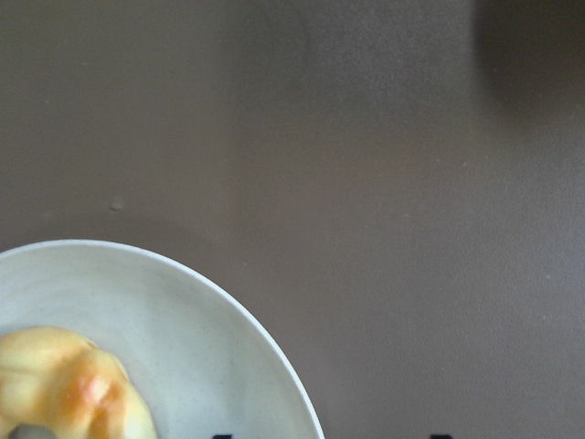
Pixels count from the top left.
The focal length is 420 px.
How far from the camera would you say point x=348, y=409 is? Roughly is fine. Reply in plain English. 17 centimetres from the camera.
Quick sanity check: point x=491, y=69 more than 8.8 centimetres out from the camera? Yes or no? Yes.
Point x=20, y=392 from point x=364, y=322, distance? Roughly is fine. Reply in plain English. 14 centimetres or so.
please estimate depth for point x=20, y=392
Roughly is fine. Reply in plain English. Estimated at 17 centimetres.
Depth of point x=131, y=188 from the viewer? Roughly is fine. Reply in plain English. 19 centimetres.
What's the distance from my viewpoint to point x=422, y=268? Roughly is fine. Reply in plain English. It's roughly 18 centimetres from the lens.
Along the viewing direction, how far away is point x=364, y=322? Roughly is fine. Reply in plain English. Roughly 18 centimetres from the viewpoint.
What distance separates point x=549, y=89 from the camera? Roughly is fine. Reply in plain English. It's roughly 18 centimetres from the lens.
